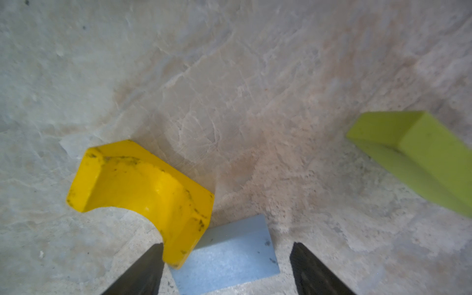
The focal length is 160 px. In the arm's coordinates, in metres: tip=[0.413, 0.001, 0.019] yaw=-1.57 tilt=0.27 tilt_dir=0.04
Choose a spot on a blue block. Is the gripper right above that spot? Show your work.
Blue block: at (230, 252)
Going straight down, the gripper lands at: (226, 253)
Offset right in the picture ≈ 0.002 m
Offset up in the picture ≈ 0.001 m
Picture right, in the arm's axes = (cos(yaw), sin(yaw)) = (cos(-1.57), sin(-1.57)) = (0.001, -1.000)
Picture up, in the arm's axes = (-sin(yaw), cos(yaw)) = (1.000, 0.001)
Move = offset right × picture right + offset up × picture up = 0.002 × (0.001, -1.000) + 0.001 × (1.000, 0.001) = (0.001, -0.002) m
Target = tip + move = (0.413, 0.001) + (0.001, -0.002) = (0.414, -0.001) m
Distance to move = √(0.001² + (-0.002)²) = 0.002 m
Lined up (within 0.02 m)? 0.002 < 0.02, so yes
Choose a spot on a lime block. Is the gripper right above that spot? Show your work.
Lime block: at (418, 158)
Going straight down, the gripper lands at: (226, 253)
Offset right in the picture ≈ 0.074 m
Offset up in the picture ≈ 0.055 m
Picture right, in the arm's axes = (cos(yaw), sin(yaw)) = (cos(-1.57), sin(-1.57)) = (0.001, -1.000)
Picture up, in the arm's axes = (-sin(yaw), cos(yaw)) = (1.000, 0.001)
Move = offset right × picture right + offset up × picture up = 0.074 × (0.001, -1.000) + 0.055 × (1.000, 0.001) = (0.055, -0.074) m
Target = tip + move = (0.413, 0.001) + (0.055, -0.074) = (0.468, -0.073) m
Distance to move = √(0.055² + (-0.074)²) = 0.092 m
Lined up (within 0.02 m)? 0.092 ≥ 0.02, so no
